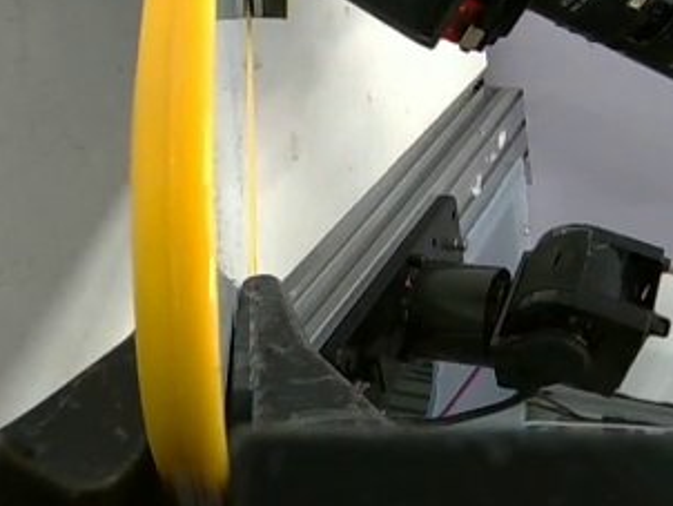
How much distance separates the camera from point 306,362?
0.103 m

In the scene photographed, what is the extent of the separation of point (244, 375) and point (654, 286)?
43.1 cm

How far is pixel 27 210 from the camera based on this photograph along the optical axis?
0.927 feet

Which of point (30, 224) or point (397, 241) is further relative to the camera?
point (397, 241)

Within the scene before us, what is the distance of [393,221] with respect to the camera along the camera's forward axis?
21.38 inches

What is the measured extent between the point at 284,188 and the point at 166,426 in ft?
1.208

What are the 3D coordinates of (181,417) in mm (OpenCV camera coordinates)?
(-12, 12, 66)

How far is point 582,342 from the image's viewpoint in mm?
480

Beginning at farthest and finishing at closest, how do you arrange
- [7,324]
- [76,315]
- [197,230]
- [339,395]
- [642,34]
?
[642,34] > [76,315] > [7,324] > [339,395] > [197,230]

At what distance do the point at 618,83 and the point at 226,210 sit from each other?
1.527 feet

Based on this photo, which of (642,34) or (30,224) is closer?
(30,224)

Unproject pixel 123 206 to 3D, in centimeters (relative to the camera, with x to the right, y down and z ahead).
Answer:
(-8.0, -1.8, 32.5)

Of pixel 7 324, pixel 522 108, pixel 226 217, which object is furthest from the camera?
pixel 522 108

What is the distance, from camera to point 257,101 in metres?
0.404

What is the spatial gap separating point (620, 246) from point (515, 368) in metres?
0.090

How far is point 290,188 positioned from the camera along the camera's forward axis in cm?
43.9

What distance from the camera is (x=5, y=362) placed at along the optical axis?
0.279m

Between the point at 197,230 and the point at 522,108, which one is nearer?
the point at 197,230

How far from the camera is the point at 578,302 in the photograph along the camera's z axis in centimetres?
47.4

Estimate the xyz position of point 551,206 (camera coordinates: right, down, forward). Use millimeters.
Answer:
(195, -44, 815)

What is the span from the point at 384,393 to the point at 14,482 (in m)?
0.507

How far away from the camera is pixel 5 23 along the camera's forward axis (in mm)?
267

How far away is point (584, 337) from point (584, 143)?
0.335 m
